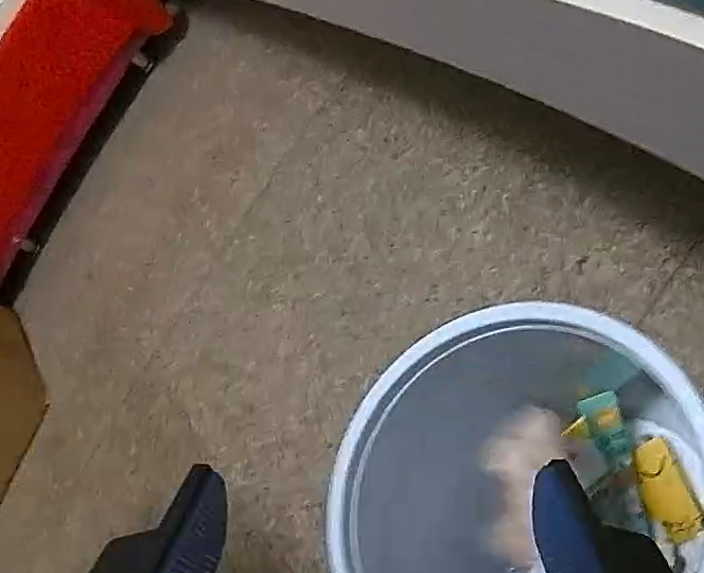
### Depth reading at the spot at x=410, y=451? Answer in a sentence.
The depth is 45.0 centimeters.

### Find the distance between the spot at x=129, y=193 and the camera. Tell me briefly.
Approximately 125.1 centimeters.

### Depth reading at the spot at x=147, y=149? Answer in a sentence.
I'd say 126.8 centimeters.

### Measure how far the spot at x=147, y=149 and the spot at x=410, y=451 are from each other. Tell me briefly.
Somewhere around 101.7 centimeters.

### what depth is the spot at x=17, y=416 at
Tell me briefly.
About 116.4 centimeters.

